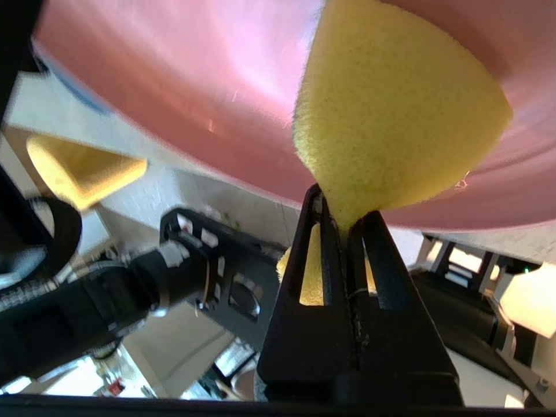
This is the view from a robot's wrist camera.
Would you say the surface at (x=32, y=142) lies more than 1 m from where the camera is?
Yes
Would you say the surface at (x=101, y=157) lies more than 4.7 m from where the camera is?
No
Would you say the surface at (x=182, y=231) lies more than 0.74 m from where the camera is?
No
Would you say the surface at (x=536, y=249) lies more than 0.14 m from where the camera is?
Yes
